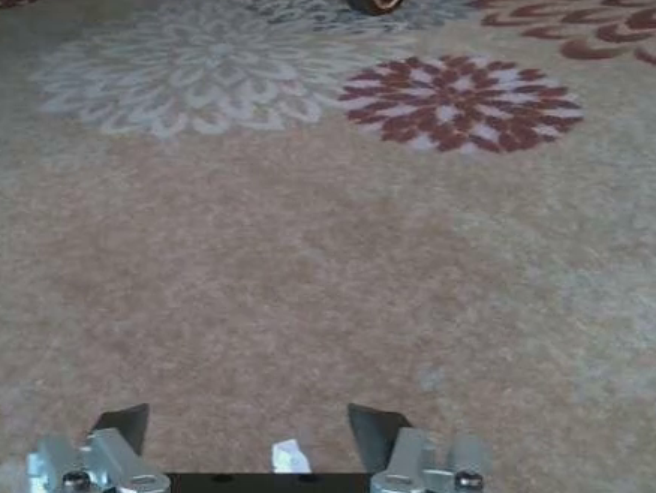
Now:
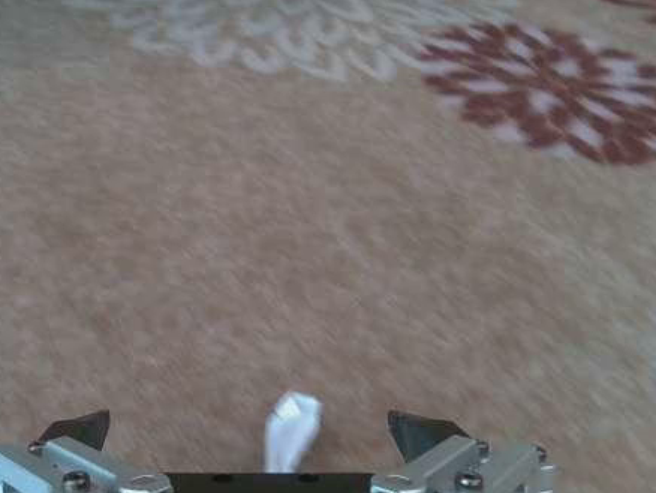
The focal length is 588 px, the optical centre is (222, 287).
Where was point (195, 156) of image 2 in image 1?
[171, 209]
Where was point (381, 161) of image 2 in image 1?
[322, 184]
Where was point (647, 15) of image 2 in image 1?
[522, 30]
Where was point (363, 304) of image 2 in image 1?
[326, 293]
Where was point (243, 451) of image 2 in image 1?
[252, 416]
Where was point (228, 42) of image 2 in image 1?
[180, 116]
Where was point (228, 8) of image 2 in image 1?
[175, 88]
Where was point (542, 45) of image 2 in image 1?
[439, 70]
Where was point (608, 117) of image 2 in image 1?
[500, 115]
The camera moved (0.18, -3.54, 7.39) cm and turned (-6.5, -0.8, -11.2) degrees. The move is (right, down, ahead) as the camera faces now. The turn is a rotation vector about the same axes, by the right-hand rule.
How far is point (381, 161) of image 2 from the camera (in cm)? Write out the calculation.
Same point in image 1: (322, 184)
Lens distortion: small
Without the rotation = (322, 184) rotated by (6.5, 0.8, 11.2) degrees = (358, 137)
Disparity in y = 137 - 161 = -24 px
Pixels from centre = 137 - 287 = -150 px
Depth = (focal length · move down - pixels from centre · move ahead) / disparity = (588 · (-3.54) - (-150) · 7.39) / (-24) = (-2081.52 - (-1108.5)) / (-24) = -973.02 / (-24) = 40.5 cm
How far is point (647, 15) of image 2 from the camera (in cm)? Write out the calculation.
Same point in image 1: (522, 30)
Lens distortion: too large to triangulate
Depth ≈ 59.9 cm
